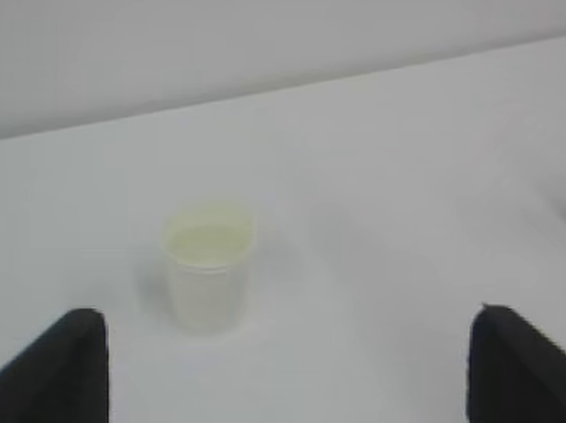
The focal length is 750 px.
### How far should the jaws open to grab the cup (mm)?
Around 58 mm

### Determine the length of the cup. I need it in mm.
Around 97 mm

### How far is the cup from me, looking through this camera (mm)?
Around 593 mm

